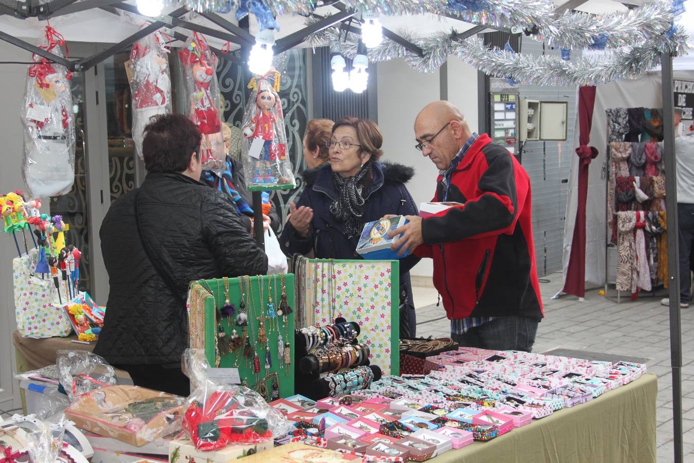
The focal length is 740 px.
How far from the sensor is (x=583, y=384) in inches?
107

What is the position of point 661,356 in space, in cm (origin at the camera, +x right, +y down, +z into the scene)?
(265, 105, 618)

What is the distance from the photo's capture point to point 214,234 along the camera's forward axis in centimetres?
262

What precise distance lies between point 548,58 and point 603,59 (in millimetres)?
322

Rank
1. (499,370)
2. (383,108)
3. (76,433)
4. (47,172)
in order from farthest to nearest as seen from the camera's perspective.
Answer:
1. (383,108)
2. (47,172)
3. (499,370)
4. (76,433)

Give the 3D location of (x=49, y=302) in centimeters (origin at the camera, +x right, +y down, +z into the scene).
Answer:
(-148, 35, 365)

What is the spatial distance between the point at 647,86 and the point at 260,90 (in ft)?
22.9

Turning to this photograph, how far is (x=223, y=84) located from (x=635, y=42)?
423 cm

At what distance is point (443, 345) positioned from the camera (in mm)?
3152

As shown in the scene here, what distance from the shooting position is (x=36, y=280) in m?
3.62

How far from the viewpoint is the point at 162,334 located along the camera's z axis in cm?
263

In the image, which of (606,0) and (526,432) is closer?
(526,432)

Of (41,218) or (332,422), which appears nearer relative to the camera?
(332,422)

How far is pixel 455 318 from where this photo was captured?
3.24 m

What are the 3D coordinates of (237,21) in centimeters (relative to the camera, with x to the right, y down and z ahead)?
(-52, -99, 347)

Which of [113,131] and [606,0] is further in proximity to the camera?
[113,131]

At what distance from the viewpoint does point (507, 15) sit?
9.64 ft

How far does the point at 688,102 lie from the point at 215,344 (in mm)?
8499

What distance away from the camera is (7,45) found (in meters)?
4.98

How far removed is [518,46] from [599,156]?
1.97m

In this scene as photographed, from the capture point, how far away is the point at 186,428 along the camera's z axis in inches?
75.1

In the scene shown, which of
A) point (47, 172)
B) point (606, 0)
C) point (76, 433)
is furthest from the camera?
point (606, 0)

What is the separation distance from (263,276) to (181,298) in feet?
1.18
